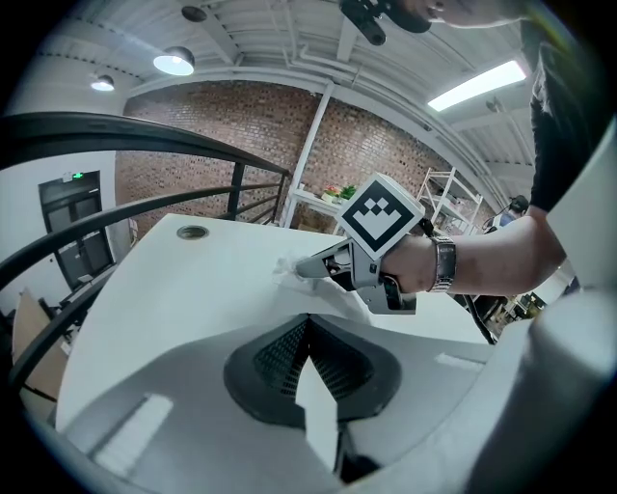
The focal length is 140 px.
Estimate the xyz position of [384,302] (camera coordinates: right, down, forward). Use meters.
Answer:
(0.095, 0.073, 0.166)

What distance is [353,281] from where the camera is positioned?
6.30 inches

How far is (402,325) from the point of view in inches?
8.28

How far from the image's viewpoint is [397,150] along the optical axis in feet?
6.598

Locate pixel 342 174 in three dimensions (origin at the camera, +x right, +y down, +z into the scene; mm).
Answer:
(545, -1160, 2215)

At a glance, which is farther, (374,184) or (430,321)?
(430,321)

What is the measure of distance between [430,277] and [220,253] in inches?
11.97

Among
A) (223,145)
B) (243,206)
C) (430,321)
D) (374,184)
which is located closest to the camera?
(374,184)

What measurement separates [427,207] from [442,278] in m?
3.172

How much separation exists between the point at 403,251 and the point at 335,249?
0.259 ft

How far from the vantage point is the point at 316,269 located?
0.213 meters

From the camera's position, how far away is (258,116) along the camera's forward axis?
1839 millimetres

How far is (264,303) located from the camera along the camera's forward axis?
0.177 meters

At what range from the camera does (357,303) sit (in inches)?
9.22

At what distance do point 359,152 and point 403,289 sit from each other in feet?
8.365

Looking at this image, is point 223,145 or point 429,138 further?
point 429,138

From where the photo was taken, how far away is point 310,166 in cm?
217.1

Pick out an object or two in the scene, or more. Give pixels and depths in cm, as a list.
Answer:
- tissue [285,267]: 25.6 cm
- table [183,289]: 14.3 cm
